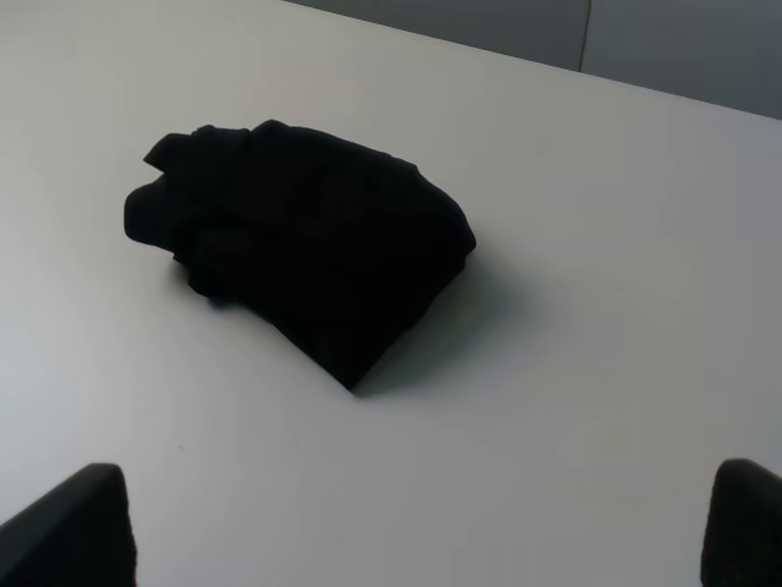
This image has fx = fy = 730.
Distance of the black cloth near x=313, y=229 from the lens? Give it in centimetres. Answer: approx. 45.7 centimetres
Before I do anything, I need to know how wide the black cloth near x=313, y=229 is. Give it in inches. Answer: approx. 5.0 inches
